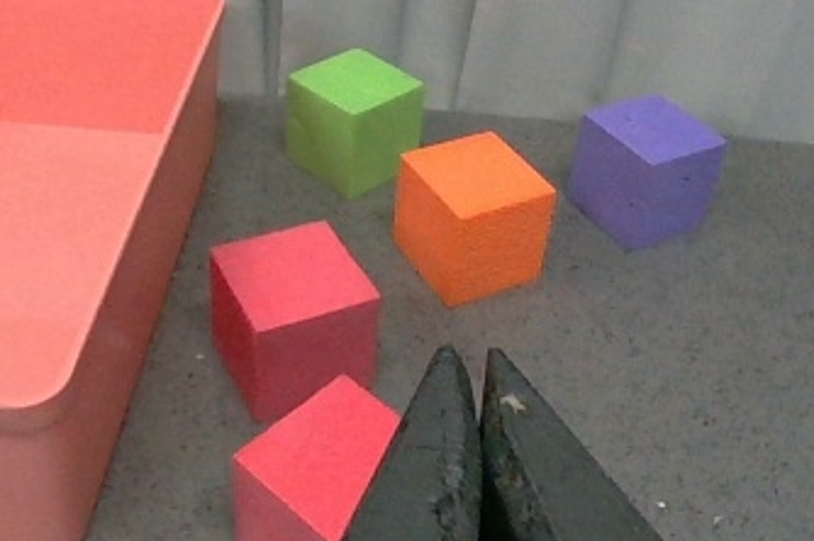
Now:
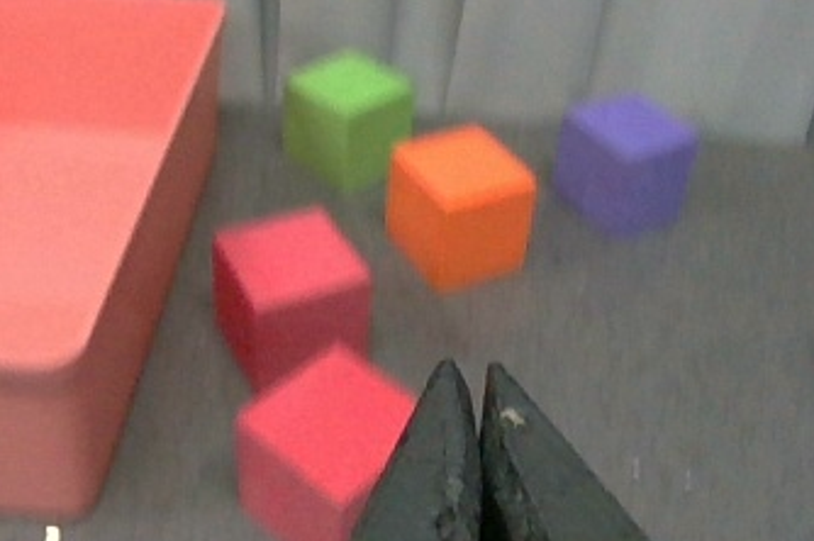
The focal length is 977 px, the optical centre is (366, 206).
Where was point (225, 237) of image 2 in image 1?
[223, 247]
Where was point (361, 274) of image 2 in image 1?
[367, 288]
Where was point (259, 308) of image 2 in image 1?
[258, 326]
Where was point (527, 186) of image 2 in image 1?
[543, 192]
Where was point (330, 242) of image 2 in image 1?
[334, 253]
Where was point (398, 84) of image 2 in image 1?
[407, 82]
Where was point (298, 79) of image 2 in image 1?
[302, 75]
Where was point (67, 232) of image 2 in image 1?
[56, 240]
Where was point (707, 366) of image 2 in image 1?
[736, 390]
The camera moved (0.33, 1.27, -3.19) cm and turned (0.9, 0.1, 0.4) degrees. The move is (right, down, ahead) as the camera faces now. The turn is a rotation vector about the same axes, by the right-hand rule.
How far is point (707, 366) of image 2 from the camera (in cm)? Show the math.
In image 1: (736, 390)
Lens distortion: small
With the camera's turn undone = (736, 390) rotated by (-0.9, -0.1, -0.4) degrees = (737, 403)
Shift in y = 403 - 366 = 37 px
Pixels from centre = 403 - 206 = 197 px
Depth = (focal length × move down - pixels from centre × move ahead) / shift = (977 × 1.27 - 197 × (-3.19)) / 37 = (1240.79 - (-628.43)) / 37 = 1869.22 / 37 = 50.5 cm
